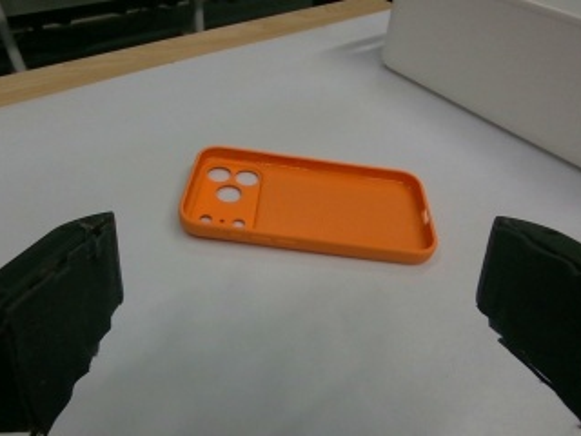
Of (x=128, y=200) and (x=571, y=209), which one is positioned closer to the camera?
(x=128, y=200)

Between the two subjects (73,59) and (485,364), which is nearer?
(485,364)

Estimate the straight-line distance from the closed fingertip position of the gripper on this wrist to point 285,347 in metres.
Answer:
0.095

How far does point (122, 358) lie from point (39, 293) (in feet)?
0.436

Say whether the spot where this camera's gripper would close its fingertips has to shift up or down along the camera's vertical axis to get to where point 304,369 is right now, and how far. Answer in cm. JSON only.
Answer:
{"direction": "down", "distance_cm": 6.3}

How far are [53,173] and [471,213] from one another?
0.924 ft

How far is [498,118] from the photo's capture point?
0.342 metres

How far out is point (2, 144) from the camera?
10.66 inches

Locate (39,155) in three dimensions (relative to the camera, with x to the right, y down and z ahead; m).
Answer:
(-0.178, -0.044, 0.267)

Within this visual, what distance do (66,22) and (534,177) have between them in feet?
6.925

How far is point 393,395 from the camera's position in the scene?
7.13 inches

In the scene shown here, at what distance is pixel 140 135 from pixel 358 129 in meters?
0.173

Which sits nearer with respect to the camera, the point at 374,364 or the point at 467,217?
the point at 374,364

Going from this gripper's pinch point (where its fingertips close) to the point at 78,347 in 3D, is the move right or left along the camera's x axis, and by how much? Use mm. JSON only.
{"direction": "left", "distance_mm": 42}

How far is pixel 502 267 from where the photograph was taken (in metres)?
0.087

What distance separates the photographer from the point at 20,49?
159.3cm

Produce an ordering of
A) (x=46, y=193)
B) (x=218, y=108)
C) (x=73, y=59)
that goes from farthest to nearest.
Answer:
1. (x=73, y=59)
2. (x=218, y=108)
3. (x=46, y=193)

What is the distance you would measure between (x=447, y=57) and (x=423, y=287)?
0.226 meters

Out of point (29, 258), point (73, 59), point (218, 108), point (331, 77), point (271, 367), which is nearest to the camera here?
point (29, 258)

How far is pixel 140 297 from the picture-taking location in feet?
0.656

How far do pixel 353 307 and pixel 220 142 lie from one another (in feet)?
0.528

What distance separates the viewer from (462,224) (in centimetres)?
26.4

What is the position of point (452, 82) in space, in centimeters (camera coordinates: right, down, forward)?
(14.3, -11.9, 35.7)

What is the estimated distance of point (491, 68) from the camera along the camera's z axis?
32.7 centimetres

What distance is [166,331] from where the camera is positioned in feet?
0.620

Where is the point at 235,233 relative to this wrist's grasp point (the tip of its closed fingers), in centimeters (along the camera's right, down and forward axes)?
(-3.4, 0.1, 11.3)

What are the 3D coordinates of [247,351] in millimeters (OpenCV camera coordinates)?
(-21, 64, 187)
